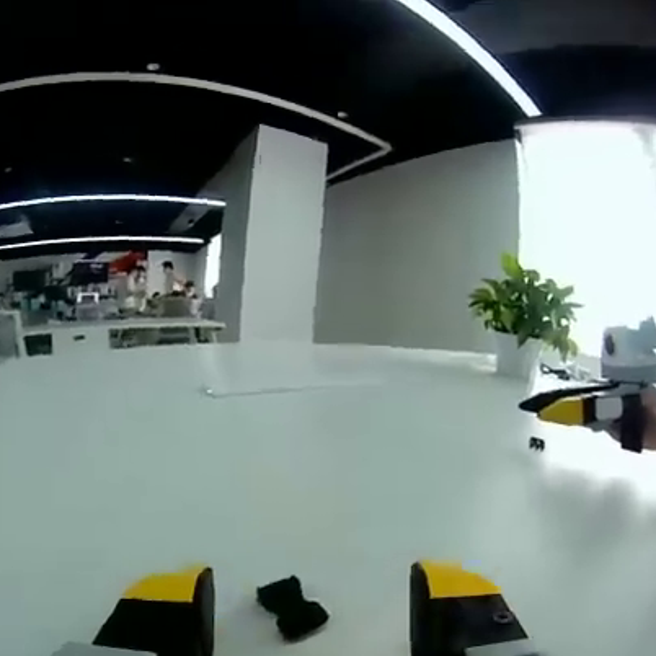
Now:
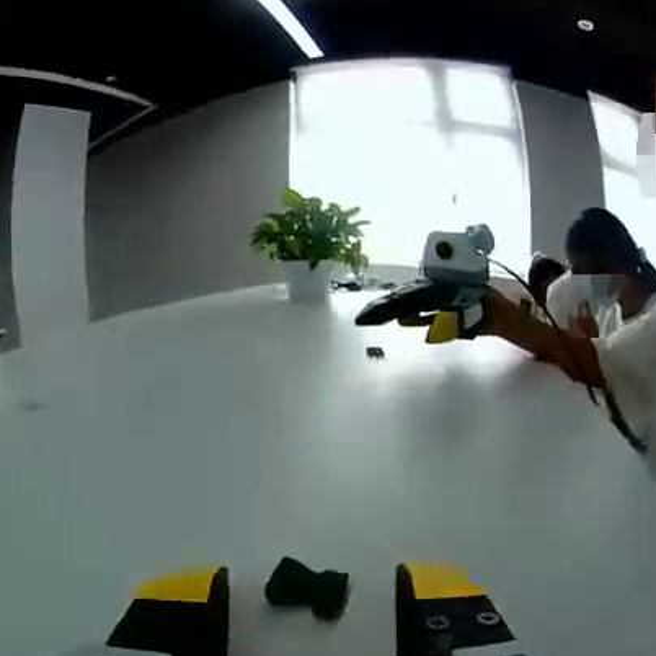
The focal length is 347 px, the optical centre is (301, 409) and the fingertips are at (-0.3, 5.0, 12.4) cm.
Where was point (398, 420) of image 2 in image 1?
[540, 516]
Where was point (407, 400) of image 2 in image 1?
[555, 501]
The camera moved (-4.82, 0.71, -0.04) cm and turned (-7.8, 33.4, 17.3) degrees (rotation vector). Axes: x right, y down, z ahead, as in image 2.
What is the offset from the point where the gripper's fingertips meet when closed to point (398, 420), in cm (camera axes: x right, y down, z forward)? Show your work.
In image 1: (540, 516)
Lens distortion: too large to triangulate
Estimated depth ≈ 26.0 cm
Right of the camera ≈ 7.5 cm
Down from the camera ≈ 0.9 cm
Offset = (right, down, depth) - fingertips = (7.5, 0.9, 26.0) - (-0.3, 5.0, 12.4) = (7.8, -4.1, 13.6) cm
Is that point where the fingertips would close? no
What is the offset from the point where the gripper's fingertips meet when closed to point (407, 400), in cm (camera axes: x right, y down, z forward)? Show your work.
In image 1: (555, 501)
Lens distortion: too large to triangulate
Estimated depth ≈ 29.2 cm
Right of the camera ≈ 9.2 cm
Down from the camera ≈ -0.7 cm
Offset = (right, down, depth) - fingertips = (9.2, -0.7, 29.2) - (-0.3, 5.0, 12.4) = (9.5, -5.7, 16.8) cm
Is that point where the fingertips would close? no
